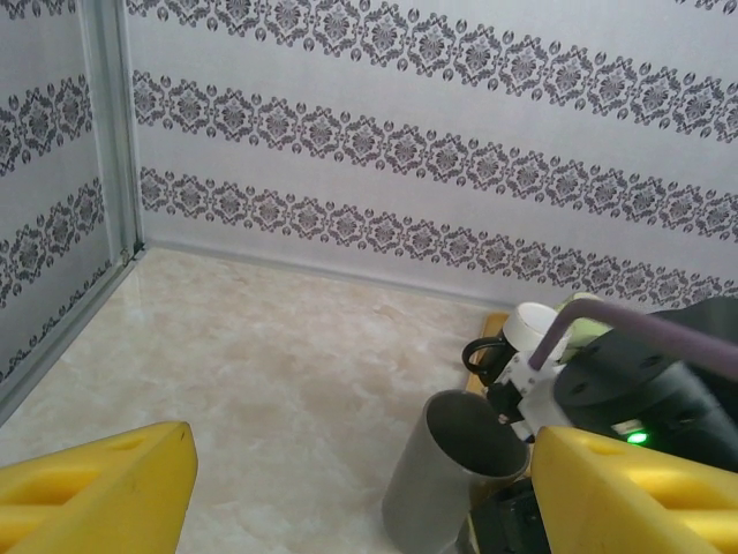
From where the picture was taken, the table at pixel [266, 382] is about 513 millimetres away.
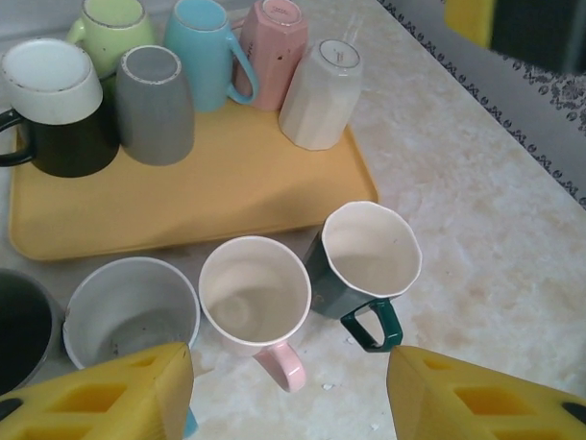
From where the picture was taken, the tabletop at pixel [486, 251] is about 472 millimetres away.
